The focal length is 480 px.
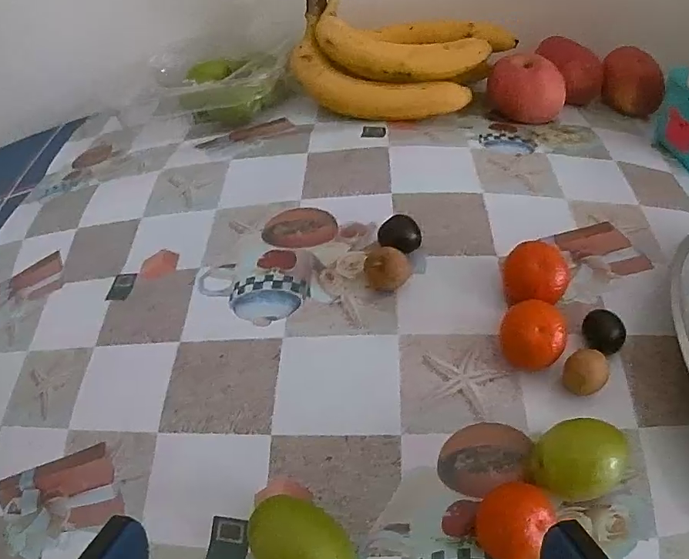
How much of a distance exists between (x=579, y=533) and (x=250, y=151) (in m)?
0.391

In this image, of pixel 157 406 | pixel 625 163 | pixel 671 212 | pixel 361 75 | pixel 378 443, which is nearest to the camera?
pixel 378 443

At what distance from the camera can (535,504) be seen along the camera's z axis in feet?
0.556

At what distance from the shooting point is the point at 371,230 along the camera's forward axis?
0.327 meters

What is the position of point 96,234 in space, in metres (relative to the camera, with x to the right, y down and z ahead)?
(-0.208, -0.047, 0.364)

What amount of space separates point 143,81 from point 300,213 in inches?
12.40

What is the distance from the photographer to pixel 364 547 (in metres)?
0.191

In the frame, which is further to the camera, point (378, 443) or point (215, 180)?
point (215, 180)

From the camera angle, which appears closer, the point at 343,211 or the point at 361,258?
the point at 361,258

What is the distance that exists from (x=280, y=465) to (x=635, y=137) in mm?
445

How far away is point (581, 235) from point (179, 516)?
314 mm

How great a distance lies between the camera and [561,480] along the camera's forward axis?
17.9 centimetres

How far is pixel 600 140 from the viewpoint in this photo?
0.393m

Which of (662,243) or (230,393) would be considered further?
(662,243)

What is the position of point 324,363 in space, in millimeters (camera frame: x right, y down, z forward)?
(-11, 46, 261)

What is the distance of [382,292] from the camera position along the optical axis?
290mm

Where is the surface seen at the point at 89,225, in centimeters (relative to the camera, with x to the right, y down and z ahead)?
(-22.1, -5.7, 37.3)

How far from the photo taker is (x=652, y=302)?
26.8 centimetres

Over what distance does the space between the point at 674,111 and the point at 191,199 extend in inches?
17.65

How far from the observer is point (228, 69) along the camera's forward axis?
1.626 feet

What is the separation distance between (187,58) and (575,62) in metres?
0.429

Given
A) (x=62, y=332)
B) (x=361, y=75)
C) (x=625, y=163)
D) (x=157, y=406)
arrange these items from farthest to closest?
1. (x=361, y=75)
2. (x=625, y=163)
3. (x=62, y=332)
4. (x=157, y=406)

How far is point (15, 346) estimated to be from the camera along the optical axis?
299 mm
